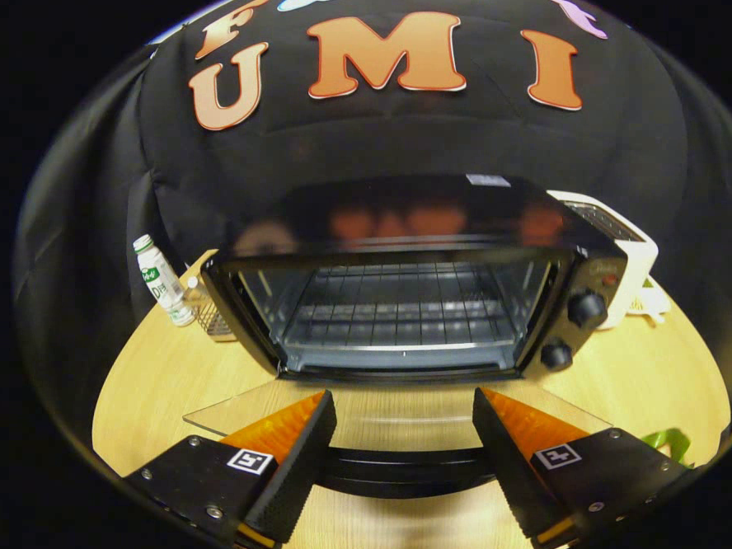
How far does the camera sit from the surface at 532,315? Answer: Somewhere near 19.3 cm.
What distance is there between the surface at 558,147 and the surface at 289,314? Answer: 69.1 cm
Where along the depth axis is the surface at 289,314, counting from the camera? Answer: That's 28.2 cm.
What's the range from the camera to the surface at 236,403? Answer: Around 26.3 cm.
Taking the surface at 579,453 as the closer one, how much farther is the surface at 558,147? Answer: Around 41.0 cm, I think.
